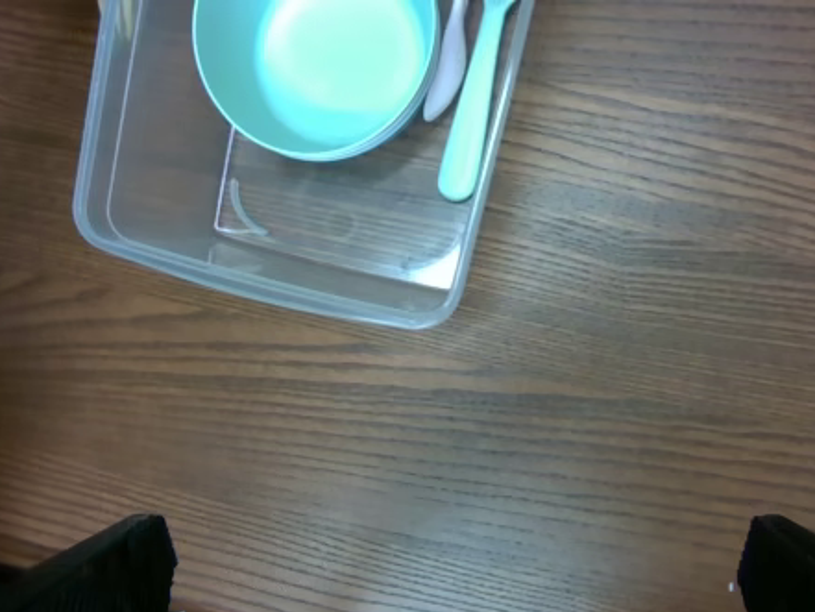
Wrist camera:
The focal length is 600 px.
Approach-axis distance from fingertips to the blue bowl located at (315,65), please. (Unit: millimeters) 290 mm
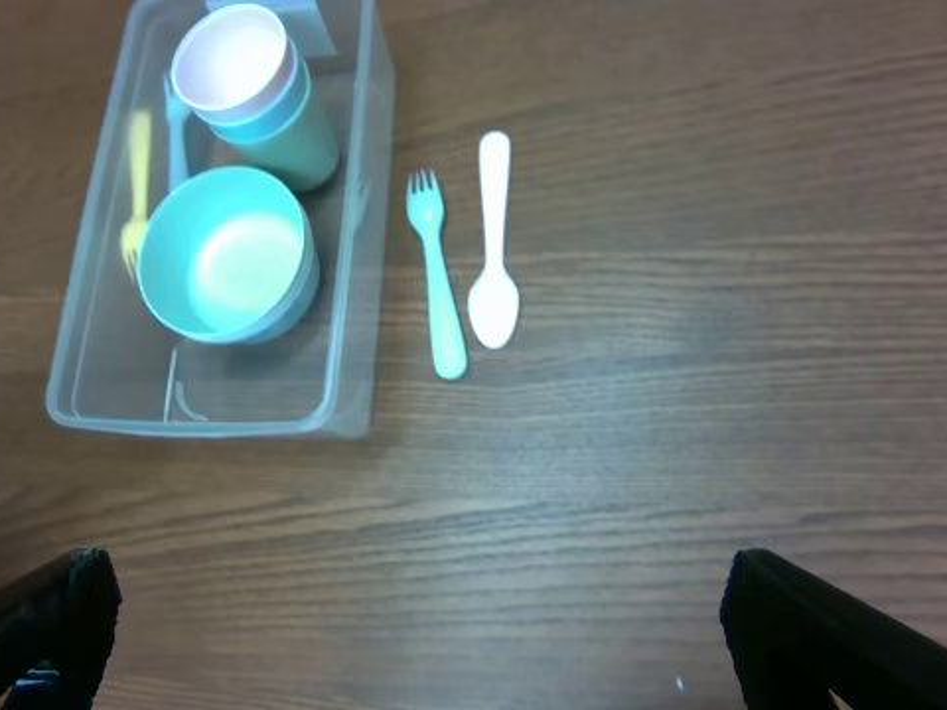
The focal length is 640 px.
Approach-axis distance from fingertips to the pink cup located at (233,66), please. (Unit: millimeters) 357 mm
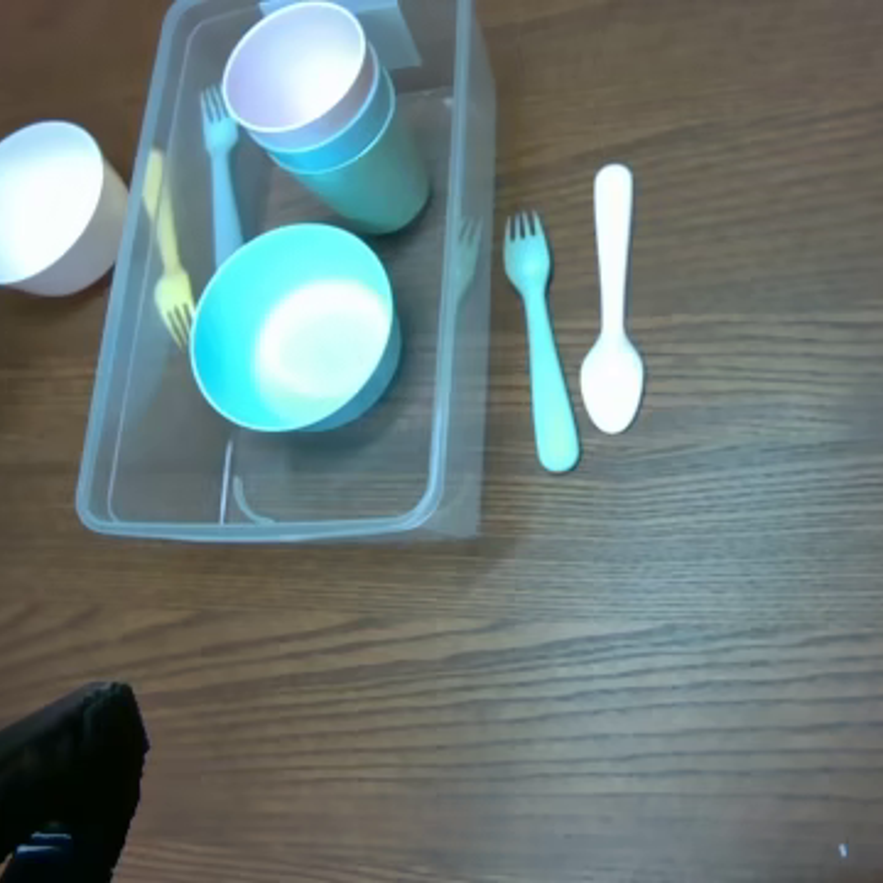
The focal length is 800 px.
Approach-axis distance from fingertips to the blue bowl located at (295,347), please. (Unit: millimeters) 373 mm
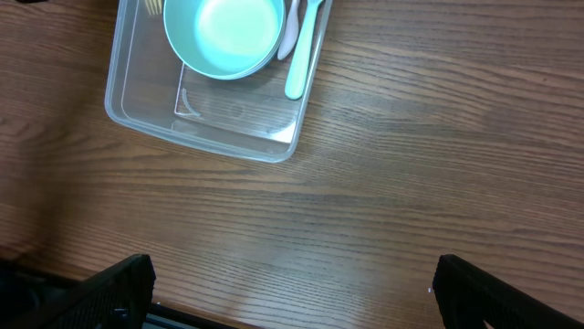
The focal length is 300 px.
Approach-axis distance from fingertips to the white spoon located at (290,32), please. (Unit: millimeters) 293 mm
